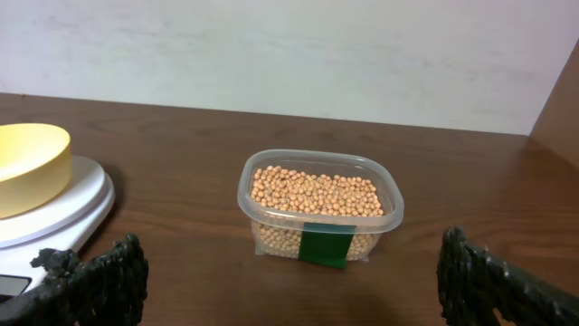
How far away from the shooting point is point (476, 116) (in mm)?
626

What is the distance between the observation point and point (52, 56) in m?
0.54

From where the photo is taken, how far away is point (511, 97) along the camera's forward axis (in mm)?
606

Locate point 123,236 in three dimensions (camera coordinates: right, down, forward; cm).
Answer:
(-17.3, 8.0, 30.9)

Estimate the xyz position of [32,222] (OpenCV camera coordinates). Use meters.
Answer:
(-0.225, 0.054, 0.258)

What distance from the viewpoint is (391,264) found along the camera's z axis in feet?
1.02

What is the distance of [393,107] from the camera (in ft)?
2.00

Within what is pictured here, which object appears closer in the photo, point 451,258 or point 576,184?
point 451,258

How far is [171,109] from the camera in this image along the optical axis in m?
0.60

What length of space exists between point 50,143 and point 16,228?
101 millimetres

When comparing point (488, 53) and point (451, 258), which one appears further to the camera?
point (488, 53)

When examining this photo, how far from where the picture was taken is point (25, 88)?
0.57 meters

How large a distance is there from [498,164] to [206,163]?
0.51 metres

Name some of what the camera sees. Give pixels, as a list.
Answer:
- clear tub (270,244)

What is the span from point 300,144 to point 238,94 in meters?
0.17

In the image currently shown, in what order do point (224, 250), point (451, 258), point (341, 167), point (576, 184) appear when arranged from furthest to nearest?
1. point (576, 184)
2. point (341, 167)
3. point (224, 250)
4. point (451, 258)

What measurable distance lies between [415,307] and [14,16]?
29.23 inches

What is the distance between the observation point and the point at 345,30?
0.53 m
